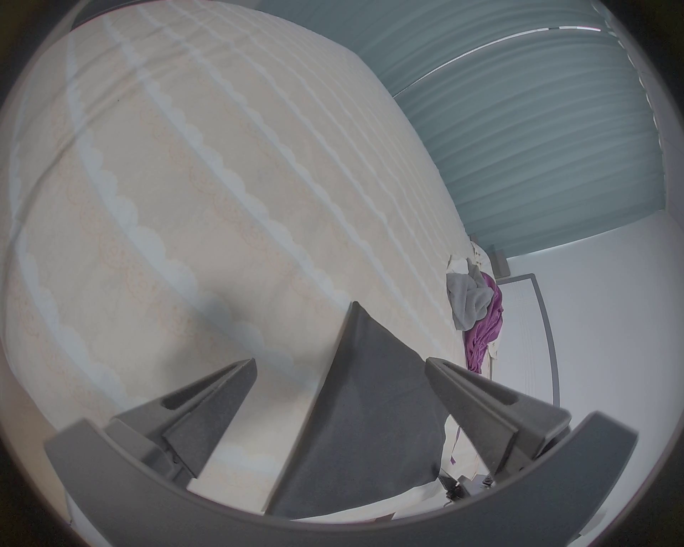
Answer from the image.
Prompt: How far into the scene is pixel 285,374, counting from the camera (centimetres)?
Response: It's 12.4 cm away.

Prompt: Tell me which of pixel 398,209 and pixel 321,146 sits nearer to the lens.
Response: Pixel 321,146, I think.

Prompt: Pixel 203,209 vs pixel 293,204, which is nearer the lens?
Response: Pixel 203,209 is closer.

Prompt: what depth is pixel 265,373 at
Answer in centimetres.
Response: It's roughly 11.5 cm from the lens.

